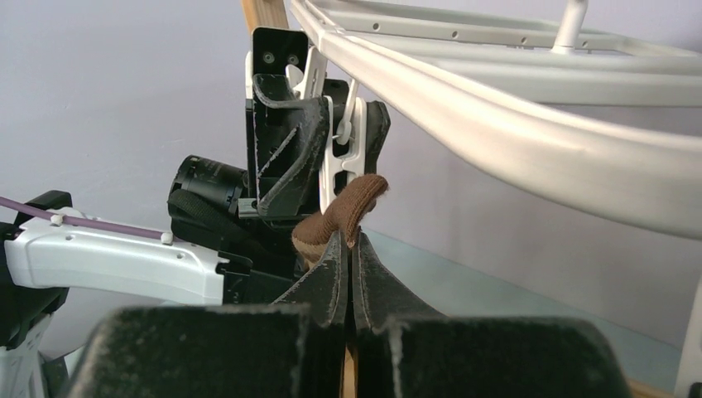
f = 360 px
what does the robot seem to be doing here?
handling a piece of brown fabric
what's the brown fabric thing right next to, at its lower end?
the tips of the black gripper fingers
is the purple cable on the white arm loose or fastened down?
It's fastened along the arm.
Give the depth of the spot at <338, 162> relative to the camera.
15.9 cm, roughly.
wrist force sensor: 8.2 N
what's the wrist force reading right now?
8.2 N
